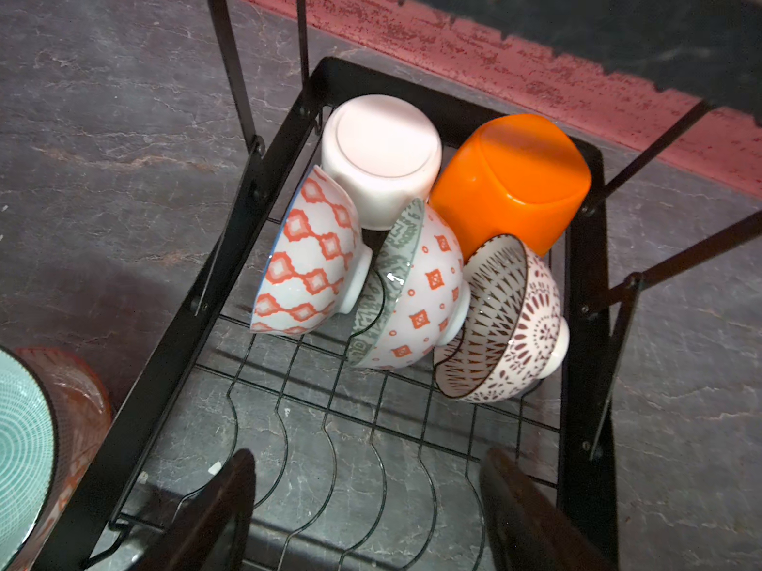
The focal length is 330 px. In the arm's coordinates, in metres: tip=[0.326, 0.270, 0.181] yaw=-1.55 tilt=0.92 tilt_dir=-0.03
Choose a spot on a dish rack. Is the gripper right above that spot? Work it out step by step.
Dish rack: at (380, 449)
Going straight down, the gripper lands at: (345, 458)
Gap right in the image ≈ 0.027 m
Gap up in the image ≈ 0.005 m
Image right, in the arm's axes = (cos(yaw), sin(yaw)) = (cos(-1.55), sin(-1.55)) = (0.021, -1.000)
Image up, in the arm's axes = (-sin(yaw), cos(yaw)) = (1.000, 0.021)
Move = gap right × image right + gap up × image up = 0.027 × (0.021, -1.000) + 0.005 × (1.000, 0.021) = (0.006, -0.027) m
New position = tip + move = (0.326, 0.270) + (0.006, -0.027) = (0.332, 0.243) m
Distance to move = √(0.006² + (-0.027)²) = 0.028 m
Lined up (within 0.02 m)? 0.028 ≥ 0.02, so no
